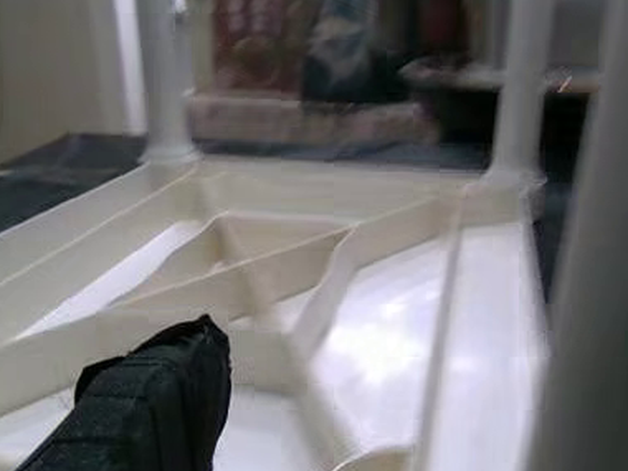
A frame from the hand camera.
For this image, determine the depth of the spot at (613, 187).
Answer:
9.2 cm from the camera.
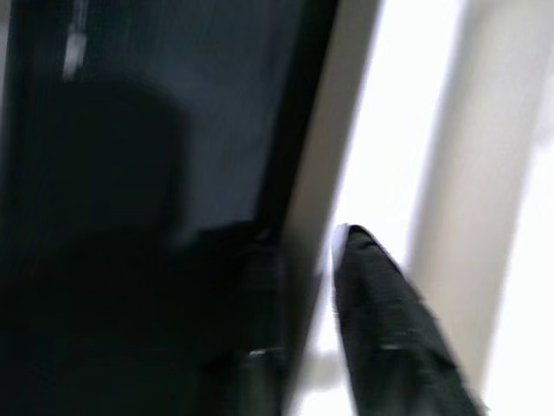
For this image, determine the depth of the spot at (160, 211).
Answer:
9.6 cm from the camera.
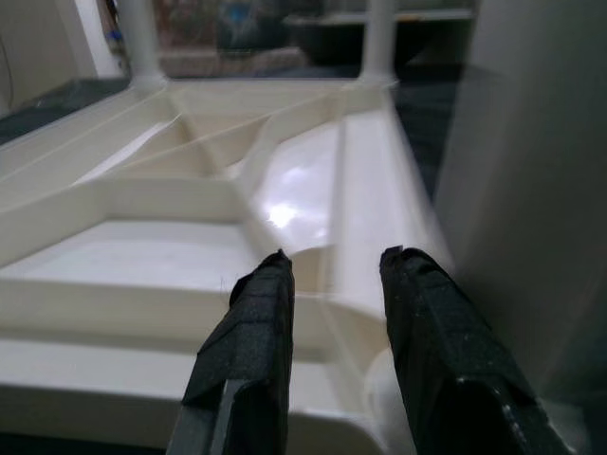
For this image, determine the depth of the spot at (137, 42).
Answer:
47.0 cm from the camera.
